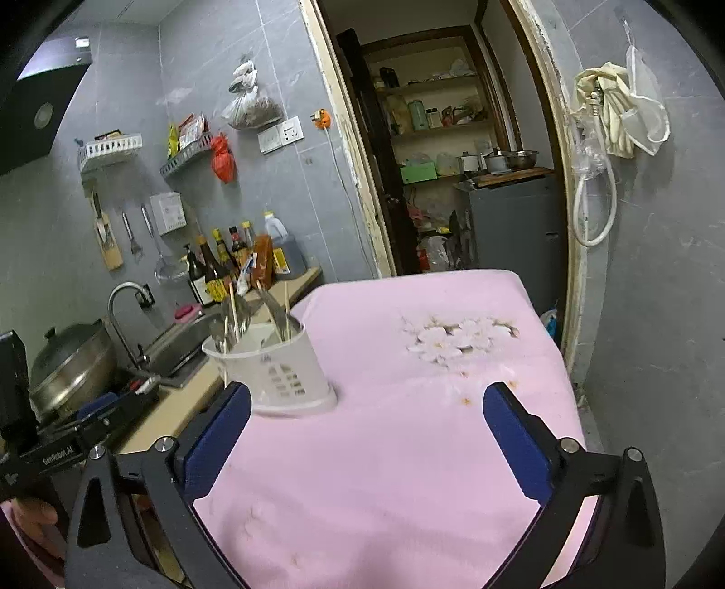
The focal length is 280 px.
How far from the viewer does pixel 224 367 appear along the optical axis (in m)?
0.362

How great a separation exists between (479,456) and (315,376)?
233mm

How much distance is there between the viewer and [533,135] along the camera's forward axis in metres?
1.147

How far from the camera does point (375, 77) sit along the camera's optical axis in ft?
5.185

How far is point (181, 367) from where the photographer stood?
607 millimetres

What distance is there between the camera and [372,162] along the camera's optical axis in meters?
0.886

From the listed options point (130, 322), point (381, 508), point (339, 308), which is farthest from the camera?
point (130, 322)

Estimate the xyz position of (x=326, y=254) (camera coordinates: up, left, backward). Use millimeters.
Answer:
(184, 138, -985)

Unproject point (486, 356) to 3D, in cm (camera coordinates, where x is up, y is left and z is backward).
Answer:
(-7.6, -18.3, -38.4)

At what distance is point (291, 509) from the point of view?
0.226 metres

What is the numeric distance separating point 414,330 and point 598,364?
3.036 feet

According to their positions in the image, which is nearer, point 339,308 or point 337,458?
point 337,458

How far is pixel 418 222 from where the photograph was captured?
1984mm

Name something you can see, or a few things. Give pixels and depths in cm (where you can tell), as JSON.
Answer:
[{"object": "steel pot", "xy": [72, 363]}, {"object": "holder", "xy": [276, 367], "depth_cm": 34.0}]

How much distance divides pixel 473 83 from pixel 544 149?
962mm

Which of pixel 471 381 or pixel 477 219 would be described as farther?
pixel 477 219

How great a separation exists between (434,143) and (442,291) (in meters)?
1.763

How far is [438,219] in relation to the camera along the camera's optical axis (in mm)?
2006
